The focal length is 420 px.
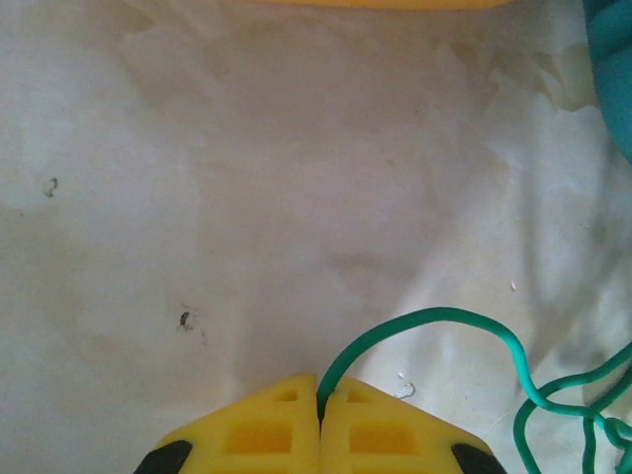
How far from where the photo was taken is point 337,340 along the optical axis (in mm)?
100

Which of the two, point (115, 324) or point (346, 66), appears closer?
point (115, 324)

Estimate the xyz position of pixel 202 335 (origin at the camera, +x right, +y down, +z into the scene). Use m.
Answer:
(-0.024, 0.021, 0.088)

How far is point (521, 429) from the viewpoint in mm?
117

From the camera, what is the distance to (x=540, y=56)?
0.469 ft

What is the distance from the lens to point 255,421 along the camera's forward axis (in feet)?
0.235

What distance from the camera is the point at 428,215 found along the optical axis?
11.5 cm

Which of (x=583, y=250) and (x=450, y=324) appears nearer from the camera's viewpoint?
(x=450, y=324)

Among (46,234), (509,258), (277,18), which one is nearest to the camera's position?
(46,234)

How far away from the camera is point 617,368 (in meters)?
0.137

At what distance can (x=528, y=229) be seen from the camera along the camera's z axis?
0.426 ft

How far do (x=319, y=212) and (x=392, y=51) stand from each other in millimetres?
53

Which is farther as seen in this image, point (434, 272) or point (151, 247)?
point (434, 272)

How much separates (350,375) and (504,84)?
10.4 cm

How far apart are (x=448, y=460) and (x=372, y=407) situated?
18 millimetres

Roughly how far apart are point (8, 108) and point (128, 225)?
3.1 centimetres

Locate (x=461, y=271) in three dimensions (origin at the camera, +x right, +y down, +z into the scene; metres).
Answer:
(0.041, 0.010, 0.117)

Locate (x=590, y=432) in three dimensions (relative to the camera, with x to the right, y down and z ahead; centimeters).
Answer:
(8.6, 6.1, 12.8)

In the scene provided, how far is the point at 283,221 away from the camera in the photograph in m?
0.098

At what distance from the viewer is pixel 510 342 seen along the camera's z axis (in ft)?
0.381

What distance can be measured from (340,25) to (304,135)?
0.034 meters

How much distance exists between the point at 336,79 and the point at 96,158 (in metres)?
0.061

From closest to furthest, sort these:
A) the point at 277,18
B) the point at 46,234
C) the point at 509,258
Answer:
the point at 46,234
the point at 277,18
the point at 509,258
